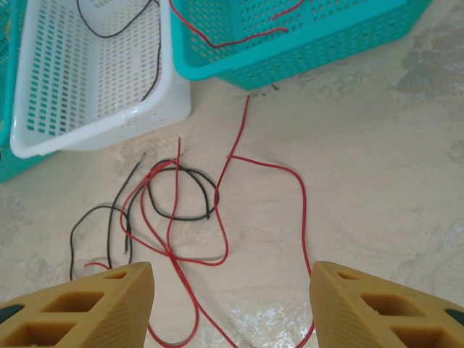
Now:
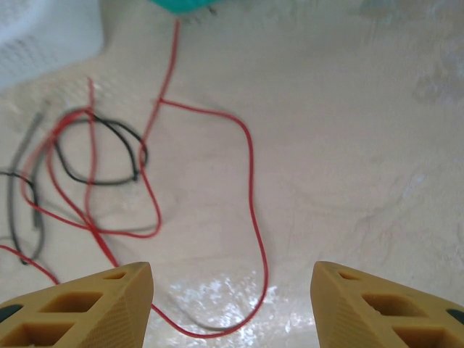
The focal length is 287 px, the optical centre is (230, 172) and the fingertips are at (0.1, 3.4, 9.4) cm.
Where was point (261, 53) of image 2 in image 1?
[314, 119]
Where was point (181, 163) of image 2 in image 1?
[246, 205]
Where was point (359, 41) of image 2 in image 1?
[397, 111]
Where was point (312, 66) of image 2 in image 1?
[357, 130]
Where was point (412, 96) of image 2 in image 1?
[447, 156]
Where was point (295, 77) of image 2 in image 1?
[342, 139]
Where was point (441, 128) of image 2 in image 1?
out of view
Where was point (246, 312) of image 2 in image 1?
[296, 341]
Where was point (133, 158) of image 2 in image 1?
[207, 200]
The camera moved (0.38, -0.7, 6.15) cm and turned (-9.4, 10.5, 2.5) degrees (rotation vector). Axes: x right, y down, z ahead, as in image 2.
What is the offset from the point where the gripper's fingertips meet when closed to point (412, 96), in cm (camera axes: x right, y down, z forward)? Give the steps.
In image 1: (447, 156)
Lens distortion: small
Corrected for the turn = (447, 156) rotated by (9.4, -10.5, -2.5) degrees = (376, 105)
Shift in x = 376 - 412 = -36 px
Pixels from centre = 376 - 230 = 146 px
Depth = (focal length · move right - pixels from centre · move ahead) / shift = (287 · 0.38 - 146 · 6.15) / (-36) = (109.06 - 897.9) / (-36) = -788.84 / (-36) = 21.9 cm
Right of the camera ≈ 14.1 cm
Down from the camera ≈ -5.9 cm
From the fingertips = (right, down, depth) - fingertips = (14.1, -5.9, 21.9) - (0.1, 3.4, 9.4) = (14.0, -9.3, 12.5) cm
Between the fingers? no
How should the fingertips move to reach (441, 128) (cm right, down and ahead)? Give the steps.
In image 1: out of view, so can't triangulate
Estimated depth ≈ 21.7 cm
Right of the camera ≈ 16.2 cm
Down from the camera ≈ -3.3 cm
From the fingertips = (right, down, depth) - fingertips = (16.2, -3.3, 21.7) - (0.1, 3.4, 9.4) = (16.1, -6.7, 12.3) cm
Between the fingers? no
